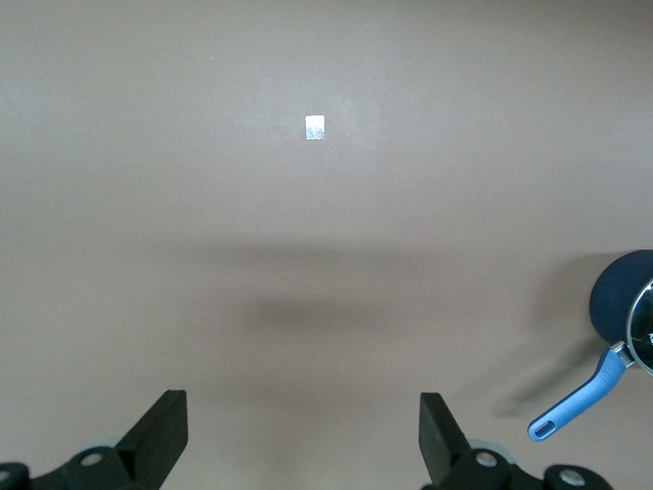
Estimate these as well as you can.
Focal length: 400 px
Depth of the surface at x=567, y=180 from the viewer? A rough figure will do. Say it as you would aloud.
Fifty-four centimetres.

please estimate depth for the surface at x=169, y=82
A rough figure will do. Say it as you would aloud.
Fifty-one centimetres.

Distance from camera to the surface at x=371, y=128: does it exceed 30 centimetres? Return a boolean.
True

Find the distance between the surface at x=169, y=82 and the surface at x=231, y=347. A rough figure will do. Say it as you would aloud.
Thirty-eight centimetres.

